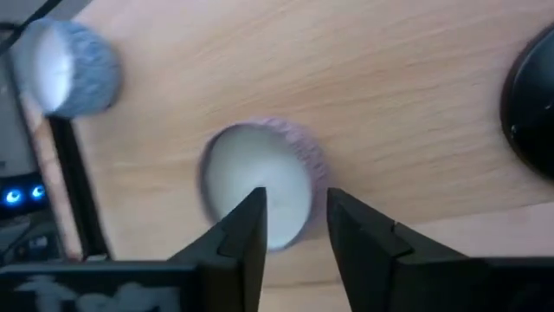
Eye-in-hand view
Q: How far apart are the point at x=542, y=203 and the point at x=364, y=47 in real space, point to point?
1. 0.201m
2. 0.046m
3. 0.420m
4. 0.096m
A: 4
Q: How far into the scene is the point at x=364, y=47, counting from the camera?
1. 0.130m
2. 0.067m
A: 1
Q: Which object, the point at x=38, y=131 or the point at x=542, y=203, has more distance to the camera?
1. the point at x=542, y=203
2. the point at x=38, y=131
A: 2
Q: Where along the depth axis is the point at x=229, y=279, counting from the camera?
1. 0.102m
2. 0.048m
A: 2
